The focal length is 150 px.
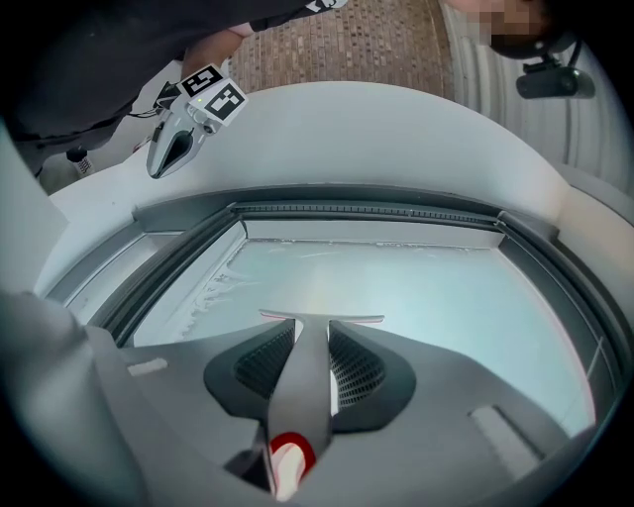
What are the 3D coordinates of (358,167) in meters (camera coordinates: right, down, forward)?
(0.104, -0.208, 0.341)

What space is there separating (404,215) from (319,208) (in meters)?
0.193

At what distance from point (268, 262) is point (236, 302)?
0.331 feet

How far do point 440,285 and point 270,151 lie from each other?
0.478 m

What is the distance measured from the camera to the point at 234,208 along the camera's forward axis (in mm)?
332

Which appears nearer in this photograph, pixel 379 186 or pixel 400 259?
pixel 400 259

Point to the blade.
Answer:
[322,319]

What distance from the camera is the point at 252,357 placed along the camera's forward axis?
0.060 meters

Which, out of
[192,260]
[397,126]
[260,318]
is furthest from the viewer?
[397,126]

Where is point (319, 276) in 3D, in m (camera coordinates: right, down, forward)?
(0.005, 0.045, 0.255)

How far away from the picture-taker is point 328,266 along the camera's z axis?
0.907 ft

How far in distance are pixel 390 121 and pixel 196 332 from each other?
54.1 centimetres

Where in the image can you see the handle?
(305,365)

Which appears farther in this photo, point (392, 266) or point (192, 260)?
point (392, 266)

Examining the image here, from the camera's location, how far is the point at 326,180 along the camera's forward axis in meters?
0.368

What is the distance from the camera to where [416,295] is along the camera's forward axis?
0.211 m

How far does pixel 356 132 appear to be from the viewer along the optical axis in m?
0.291

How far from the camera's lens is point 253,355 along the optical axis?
2.38 inches

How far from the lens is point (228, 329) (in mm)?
167
